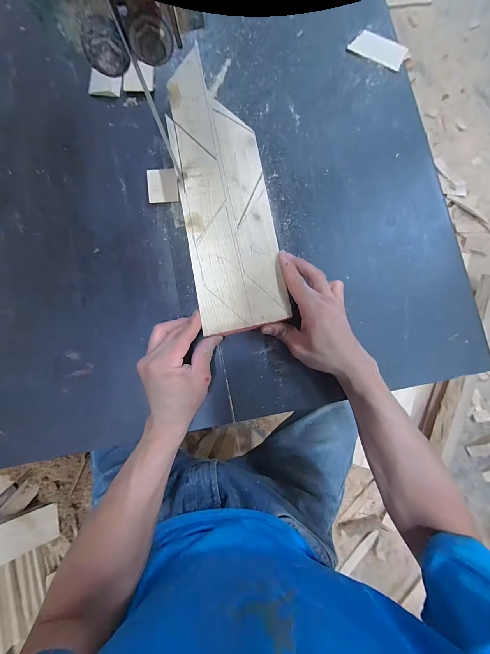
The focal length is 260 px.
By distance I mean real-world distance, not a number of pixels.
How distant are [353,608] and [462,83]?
1.834m

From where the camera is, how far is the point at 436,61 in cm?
117.3

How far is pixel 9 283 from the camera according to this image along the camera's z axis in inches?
14.49

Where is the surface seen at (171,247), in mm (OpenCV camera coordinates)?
(-104, -112, 370)

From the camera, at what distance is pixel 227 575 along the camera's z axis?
0.261 metres

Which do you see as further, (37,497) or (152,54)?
(37,497)

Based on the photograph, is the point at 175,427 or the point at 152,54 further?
the point at 175,427

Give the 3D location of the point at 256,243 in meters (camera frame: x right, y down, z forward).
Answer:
(0.015, -0.104, 0.326)

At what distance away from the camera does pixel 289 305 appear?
0.318m

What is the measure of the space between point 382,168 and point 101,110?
42.0cm

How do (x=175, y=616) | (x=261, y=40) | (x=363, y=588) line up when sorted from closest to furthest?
(x=175, y=616) → (x=363, y=588) → (x=261, y=40)

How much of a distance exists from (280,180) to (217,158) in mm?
94

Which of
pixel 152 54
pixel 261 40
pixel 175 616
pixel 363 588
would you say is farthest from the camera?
pixel 261 40

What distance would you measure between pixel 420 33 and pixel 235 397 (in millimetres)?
1818

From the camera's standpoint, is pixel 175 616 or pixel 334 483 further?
pixel 334 483

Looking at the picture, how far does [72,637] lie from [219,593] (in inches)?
5.34

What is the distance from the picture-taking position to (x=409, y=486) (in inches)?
10.98

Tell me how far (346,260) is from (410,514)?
308mm

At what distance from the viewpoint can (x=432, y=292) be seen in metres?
0.350

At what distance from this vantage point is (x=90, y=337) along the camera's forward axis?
1.187 ft

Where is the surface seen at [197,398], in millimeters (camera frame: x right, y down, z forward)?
(-54, 81, 298)

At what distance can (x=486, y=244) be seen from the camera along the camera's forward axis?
3.503 ft

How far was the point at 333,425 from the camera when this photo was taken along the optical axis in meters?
0.499
